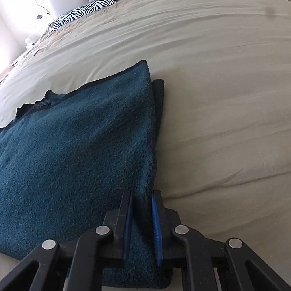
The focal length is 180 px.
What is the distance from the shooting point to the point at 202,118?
0.197m

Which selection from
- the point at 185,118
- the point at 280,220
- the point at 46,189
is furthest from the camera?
the point at 185,118

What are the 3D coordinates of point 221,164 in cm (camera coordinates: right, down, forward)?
(7.3, 1.8, 15.7)

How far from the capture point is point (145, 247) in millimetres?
111

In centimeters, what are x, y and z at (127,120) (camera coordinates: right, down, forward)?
(-2.0, -2.7, 19.2)

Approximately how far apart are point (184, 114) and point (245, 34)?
0.275 meters

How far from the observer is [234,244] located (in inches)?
2.54

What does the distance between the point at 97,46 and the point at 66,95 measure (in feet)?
0.881

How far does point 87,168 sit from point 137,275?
0.359 ft

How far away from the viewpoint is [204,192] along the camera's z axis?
0.478 feet

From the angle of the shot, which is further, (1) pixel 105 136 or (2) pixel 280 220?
(1) pixel 105 136

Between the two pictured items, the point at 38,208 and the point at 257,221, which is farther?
the point at 38,208

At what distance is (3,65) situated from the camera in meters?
1.434

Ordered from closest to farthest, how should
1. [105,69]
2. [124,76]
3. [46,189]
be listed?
[46,189]
[124,76]
[105,69]

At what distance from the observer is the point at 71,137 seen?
0.202 meters

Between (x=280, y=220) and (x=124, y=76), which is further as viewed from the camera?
(x=124, y=76)

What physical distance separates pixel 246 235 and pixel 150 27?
510 mm

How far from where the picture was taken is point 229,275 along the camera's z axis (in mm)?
53

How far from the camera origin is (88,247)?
6.3cm

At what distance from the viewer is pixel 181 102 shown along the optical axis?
8.69 inches

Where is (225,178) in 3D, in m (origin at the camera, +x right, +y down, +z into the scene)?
(0.073, 0.030, 0.148)

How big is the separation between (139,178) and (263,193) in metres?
0.112

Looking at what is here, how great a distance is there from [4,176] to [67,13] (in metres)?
1.674
